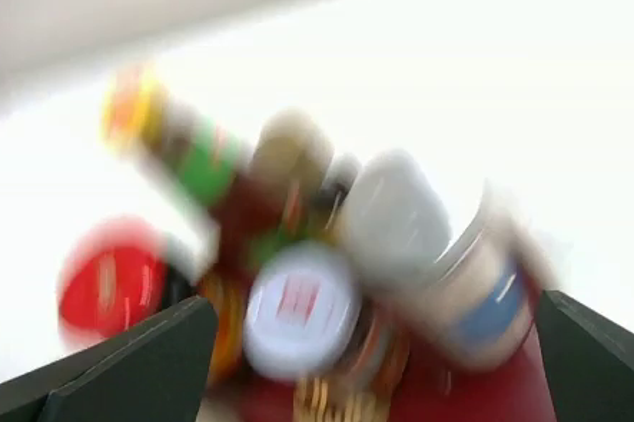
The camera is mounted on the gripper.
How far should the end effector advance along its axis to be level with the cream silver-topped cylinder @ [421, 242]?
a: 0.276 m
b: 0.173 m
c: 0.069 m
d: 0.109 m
c

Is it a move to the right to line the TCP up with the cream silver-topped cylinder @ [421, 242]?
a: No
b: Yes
b

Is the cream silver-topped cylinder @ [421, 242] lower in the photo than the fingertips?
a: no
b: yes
a

